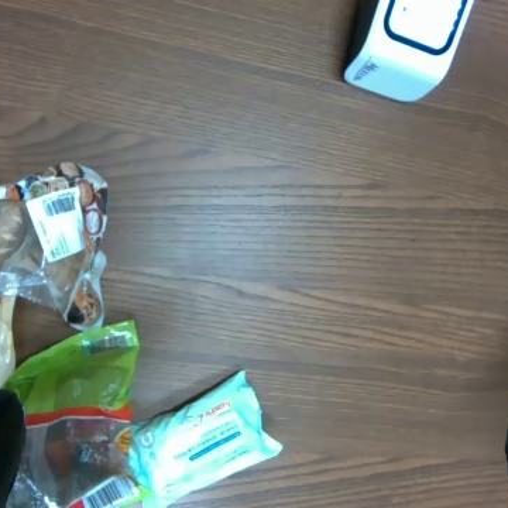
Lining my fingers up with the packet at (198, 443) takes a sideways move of 5.3cm left.
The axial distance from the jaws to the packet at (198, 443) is 21.5cm.
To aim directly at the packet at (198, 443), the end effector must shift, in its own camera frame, down.
